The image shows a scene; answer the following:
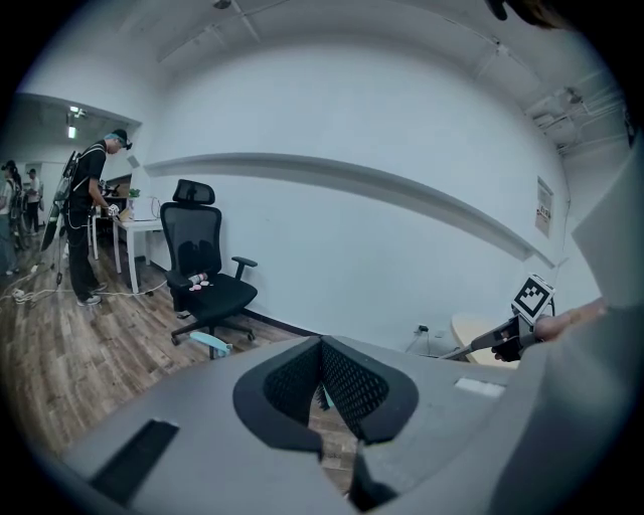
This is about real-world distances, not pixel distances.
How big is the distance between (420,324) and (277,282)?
1.35 metres

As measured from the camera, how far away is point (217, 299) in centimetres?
89.2

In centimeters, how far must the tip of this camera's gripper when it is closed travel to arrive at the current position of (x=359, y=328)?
134.2

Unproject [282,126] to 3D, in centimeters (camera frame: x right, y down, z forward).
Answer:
(-28.8, -98.4, 88.6)

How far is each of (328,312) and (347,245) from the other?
0.60 meters

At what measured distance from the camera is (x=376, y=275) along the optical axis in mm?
1157

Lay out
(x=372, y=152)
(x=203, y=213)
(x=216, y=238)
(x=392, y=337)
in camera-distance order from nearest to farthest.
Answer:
(x=372, y=152)
(x=203, y=213)
(x=216, y=238)
(x=392, y=337)

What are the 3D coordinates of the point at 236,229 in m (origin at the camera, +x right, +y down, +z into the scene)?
(-0.771, -0.274, 1.272)

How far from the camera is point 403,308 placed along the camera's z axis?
1179 millimetres

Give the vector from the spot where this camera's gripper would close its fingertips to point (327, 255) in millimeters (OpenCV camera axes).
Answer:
(39, -83, 1078)

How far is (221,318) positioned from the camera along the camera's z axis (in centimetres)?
81.2

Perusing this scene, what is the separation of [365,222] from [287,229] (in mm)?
615

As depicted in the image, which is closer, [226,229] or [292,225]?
[292,225]

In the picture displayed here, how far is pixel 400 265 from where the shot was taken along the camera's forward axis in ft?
3.64

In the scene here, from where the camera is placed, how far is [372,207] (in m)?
1.06

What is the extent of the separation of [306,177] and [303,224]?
1.219 feet

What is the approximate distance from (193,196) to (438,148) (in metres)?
1.83

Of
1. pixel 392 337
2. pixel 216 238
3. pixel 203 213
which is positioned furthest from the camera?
pixel 392 337

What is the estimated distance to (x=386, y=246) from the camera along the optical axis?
1.10 metres

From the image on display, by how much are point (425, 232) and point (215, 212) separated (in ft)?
5.67

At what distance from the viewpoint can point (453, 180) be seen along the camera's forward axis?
2.594 ft

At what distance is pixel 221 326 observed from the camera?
1.06 m

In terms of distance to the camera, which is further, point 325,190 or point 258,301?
point 258,301

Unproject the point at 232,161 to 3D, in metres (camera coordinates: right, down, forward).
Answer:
(-0.814, -0.907, 1.140)

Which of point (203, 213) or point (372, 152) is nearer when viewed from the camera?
point (372, 152)

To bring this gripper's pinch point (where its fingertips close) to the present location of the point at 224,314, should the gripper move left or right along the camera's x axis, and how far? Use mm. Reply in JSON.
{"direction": "left", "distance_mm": 607}

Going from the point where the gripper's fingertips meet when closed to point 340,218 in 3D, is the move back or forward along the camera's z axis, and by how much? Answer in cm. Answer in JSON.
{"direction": "forward", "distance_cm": 100.1}
